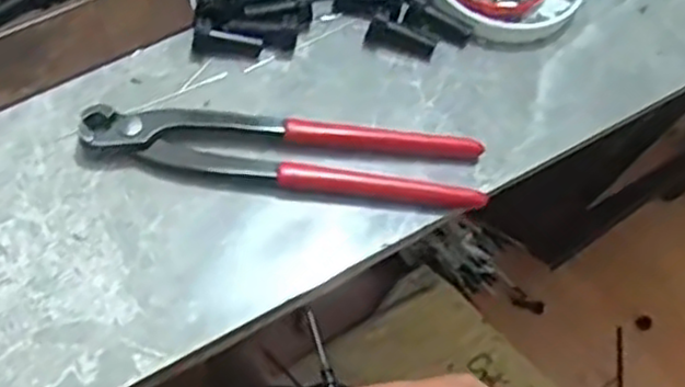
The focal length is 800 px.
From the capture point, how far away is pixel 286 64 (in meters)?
0.437

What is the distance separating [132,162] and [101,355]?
0.317ft

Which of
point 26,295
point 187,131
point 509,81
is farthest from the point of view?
point 509,81

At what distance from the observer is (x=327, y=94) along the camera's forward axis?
429 millimetres

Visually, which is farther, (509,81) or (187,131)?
(509,81)

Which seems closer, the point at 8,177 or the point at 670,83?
the point at 8,177

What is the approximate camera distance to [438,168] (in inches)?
16.49

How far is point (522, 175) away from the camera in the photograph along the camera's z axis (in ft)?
1.407

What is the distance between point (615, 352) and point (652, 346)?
77 millimetres

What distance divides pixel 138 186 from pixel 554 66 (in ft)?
0.796

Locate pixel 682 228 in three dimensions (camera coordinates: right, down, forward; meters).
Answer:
(0.575, 0.056, 1.491)

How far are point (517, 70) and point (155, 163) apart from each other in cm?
20.9

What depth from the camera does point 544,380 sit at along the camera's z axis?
1.250 meters

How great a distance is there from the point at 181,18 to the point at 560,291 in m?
0.990

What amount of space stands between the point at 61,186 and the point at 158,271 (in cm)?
6.6

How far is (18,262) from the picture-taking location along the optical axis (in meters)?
0.358

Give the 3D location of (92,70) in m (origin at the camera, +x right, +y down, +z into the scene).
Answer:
(-0.134, -0.065, 0.409)

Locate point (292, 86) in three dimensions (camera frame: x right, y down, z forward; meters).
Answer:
(-0.027, -0.058, 0.429)

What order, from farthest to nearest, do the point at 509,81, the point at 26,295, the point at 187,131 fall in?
1. the point at 509,81
2. the point at 187,131
3. the point at 26,295

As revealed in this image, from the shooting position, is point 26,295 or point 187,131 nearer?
point 26,295

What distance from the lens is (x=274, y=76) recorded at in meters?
0.431

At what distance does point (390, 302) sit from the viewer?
114.6 cm

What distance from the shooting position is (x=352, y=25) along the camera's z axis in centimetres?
45.0
